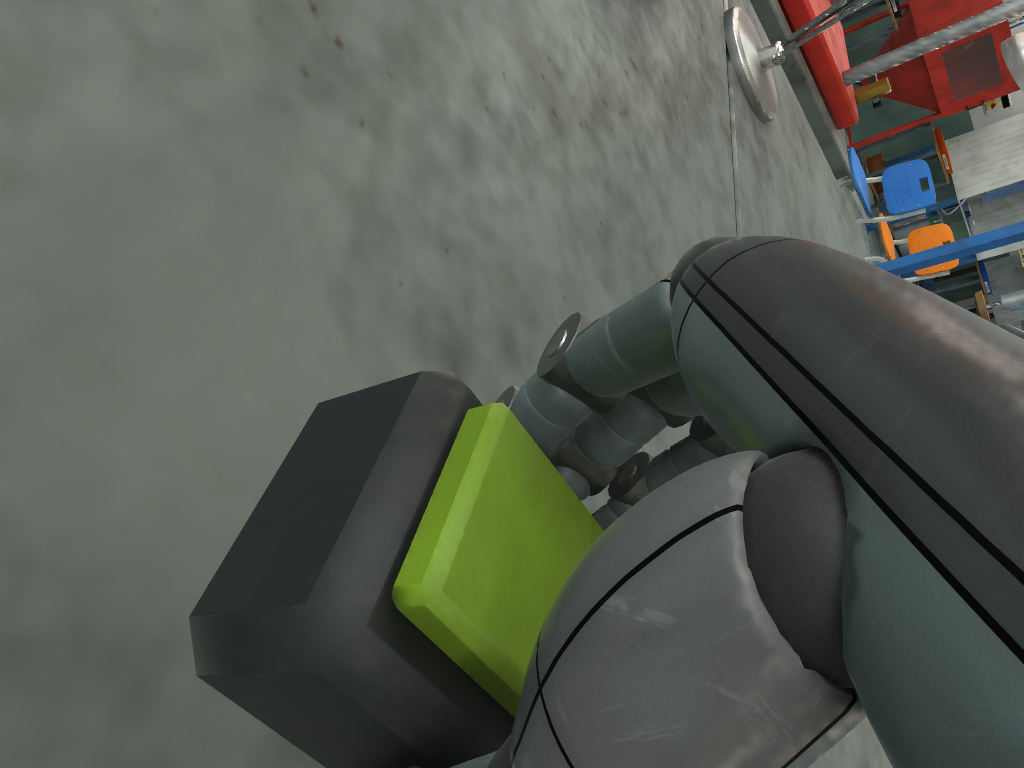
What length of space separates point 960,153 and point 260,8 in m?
8.918

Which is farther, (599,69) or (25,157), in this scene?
(599,69)

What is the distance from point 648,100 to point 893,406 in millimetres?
756

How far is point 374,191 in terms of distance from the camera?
15.78 inches

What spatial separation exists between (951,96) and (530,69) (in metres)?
7.460

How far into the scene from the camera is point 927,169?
5.233m

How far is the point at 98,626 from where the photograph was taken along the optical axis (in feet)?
0.798

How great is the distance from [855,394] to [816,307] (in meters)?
0.019

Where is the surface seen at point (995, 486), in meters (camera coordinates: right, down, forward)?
(0.041, 0.009, 0.068)

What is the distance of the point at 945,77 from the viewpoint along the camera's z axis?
655.9 cm

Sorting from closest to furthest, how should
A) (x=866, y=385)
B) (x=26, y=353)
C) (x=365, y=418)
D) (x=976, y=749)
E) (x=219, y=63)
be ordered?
(x=976, y=749)
(x=866, y=385)
(x=365, y=418)
(x=26, y=353)
(x=219, y=63)

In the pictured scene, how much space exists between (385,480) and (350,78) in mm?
307

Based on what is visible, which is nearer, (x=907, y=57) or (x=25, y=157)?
(x=25, y=157)

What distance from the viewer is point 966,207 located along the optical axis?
28.183 ft

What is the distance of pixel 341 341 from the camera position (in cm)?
35.7

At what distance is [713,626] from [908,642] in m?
0.021

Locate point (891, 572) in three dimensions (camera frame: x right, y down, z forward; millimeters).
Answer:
(34, 17, 72)

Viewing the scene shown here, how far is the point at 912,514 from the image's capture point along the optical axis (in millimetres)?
72

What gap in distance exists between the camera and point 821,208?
141.2cm

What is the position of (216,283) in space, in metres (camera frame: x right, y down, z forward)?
(-0.114, -0.039, 0.309)

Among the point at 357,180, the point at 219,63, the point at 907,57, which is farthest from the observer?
the point at 907,57

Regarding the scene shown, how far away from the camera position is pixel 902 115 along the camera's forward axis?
818.2 cm

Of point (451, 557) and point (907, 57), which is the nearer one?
point (451, 557)
